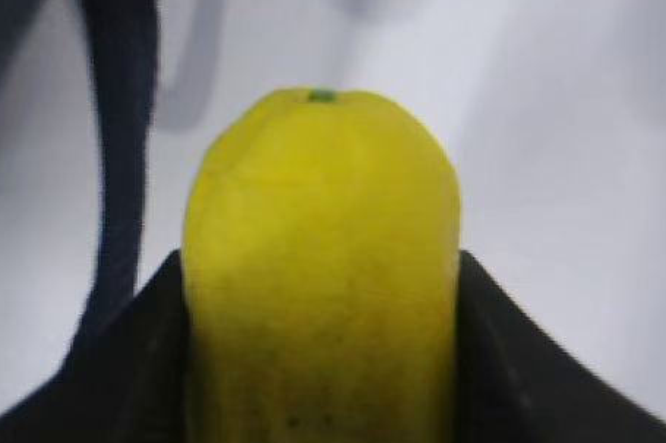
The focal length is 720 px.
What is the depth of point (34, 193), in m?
0.233
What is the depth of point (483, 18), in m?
0.215
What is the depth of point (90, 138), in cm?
23.0
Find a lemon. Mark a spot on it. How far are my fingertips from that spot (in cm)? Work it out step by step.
Where the fingertips would meet: pixel (316, 296), depth ~ 12.1 cm
Lemon: pixel (318, 252), depth ~ 8.7 cm
Ahead = object depth - fingertip depth = 8.7 - 12.1 = -3.4 cm
Right of the fingertips ~ 0.1 cm
Down from the fingertips ~ -1.3 cm
Total distance = sqrt(ahead**2 + right**2 + down**2) = sqrt((-3.4)**2 + 0.1**2 + (-1.3)**2) = 3.6 cm
